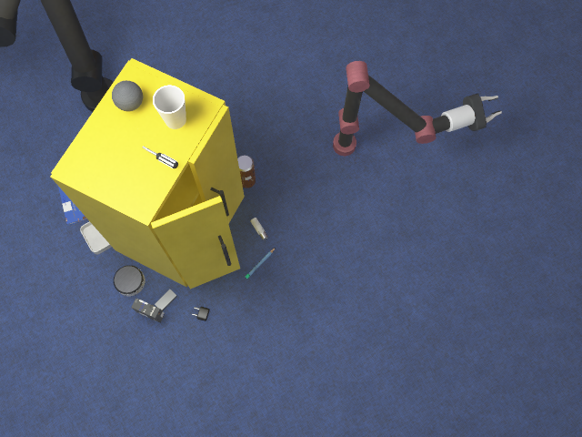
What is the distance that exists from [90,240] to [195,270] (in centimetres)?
39.1

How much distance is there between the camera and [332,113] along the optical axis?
2060 millimetres

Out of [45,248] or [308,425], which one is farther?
[45,248]

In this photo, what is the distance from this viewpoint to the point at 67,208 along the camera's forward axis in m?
1.937

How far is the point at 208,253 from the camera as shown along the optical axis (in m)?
1.644

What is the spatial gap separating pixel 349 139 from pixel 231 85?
0.445 metres

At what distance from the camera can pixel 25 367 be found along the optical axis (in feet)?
5.883

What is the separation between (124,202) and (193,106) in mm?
265

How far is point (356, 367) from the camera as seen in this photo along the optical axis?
1.797 metres

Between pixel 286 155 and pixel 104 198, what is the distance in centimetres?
76.4

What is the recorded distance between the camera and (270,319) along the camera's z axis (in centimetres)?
184.1

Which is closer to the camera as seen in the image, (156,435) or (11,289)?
(156,435)

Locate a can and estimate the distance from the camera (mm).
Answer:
(246,170), 1850 mm

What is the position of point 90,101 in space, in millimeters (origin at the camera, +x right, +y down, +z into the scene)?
(-629, -367, 2030)

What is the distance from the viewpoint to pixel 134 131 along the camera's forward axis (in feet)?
4.662

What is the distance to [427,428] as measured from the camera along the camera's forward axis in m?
1.745

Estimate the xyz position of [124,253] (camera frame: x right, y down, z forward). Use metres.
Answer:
(-0.483, 0.101, 1.874)

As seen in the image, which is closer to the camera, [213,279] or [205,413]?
[205,413]

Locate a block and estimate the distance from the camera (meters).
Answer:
(165, 299), 1.843 meters
